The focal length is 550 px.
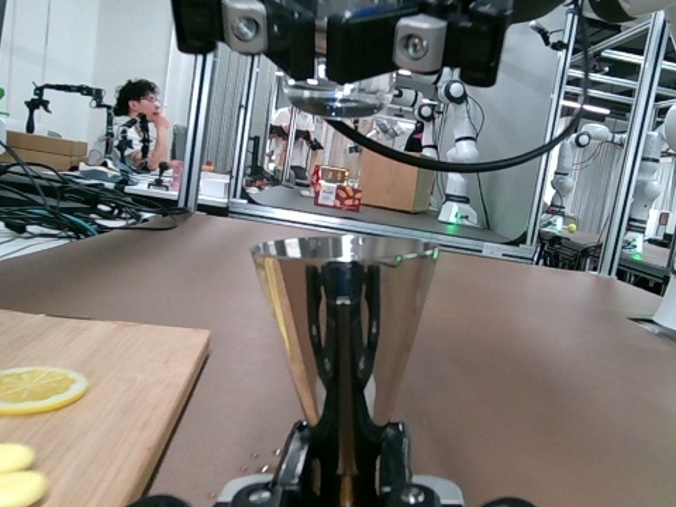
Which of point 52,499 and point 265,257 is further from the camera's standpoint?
point 52,499

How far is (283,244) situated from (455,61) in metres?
0.138

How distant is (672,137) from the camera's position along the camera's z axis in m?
0.837

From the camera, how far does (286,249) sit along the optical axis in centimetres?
13.9

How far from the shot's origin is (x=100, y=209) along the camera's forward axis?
1.206 metres

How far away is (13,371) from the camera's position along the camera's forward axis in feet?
1.124

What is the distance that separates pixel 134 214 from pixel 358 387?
3.997 ft

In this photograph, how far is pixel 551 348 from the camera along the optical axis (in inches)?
25.64

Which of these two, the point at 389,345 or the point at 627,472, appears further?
the point at 627,472

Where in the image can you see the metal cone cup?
[344,328]

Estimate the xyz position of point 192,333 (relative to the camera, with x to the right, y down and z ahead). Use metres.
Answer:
(-0.121, 0.066, 0.467)

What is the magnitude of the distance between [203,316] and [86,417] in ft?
0.914

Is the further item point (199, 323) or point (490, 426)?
point (199, 323)

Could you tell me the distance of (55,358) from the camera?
37.8 cm

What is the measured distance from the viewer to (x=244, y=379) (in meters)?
0.431

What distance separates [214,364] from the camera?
45.6 cm

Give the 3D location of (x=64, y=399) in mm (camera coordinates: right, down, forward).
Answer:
(-151, 81, 316)

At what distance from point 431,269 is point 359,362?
0.028 m
